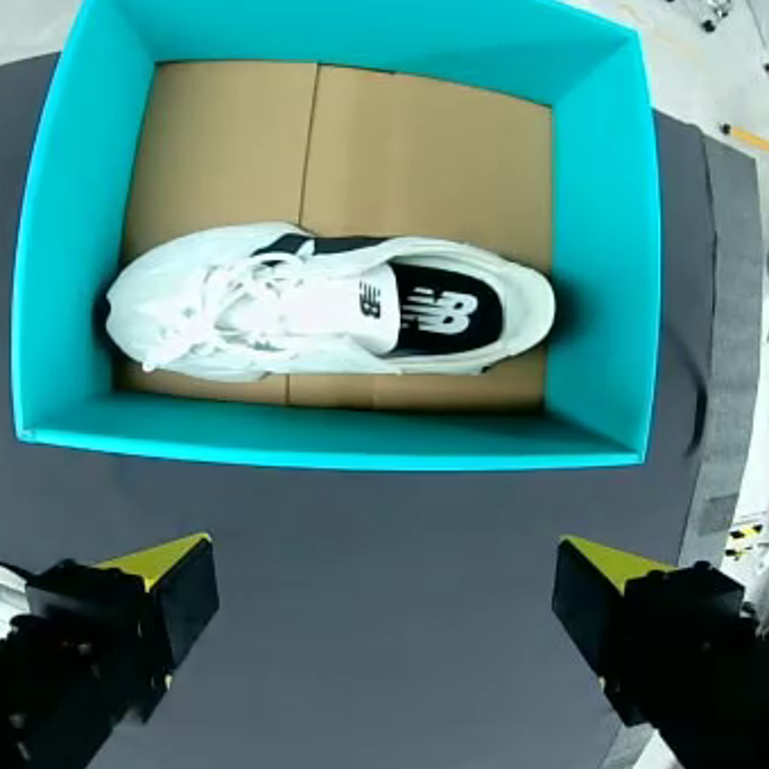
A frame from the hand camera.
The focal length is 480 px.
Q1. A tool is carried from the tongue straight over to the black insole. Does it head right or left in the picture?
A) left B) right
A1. B

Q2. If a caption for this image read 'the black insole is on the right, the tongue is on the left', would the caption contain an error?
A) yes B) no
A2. B

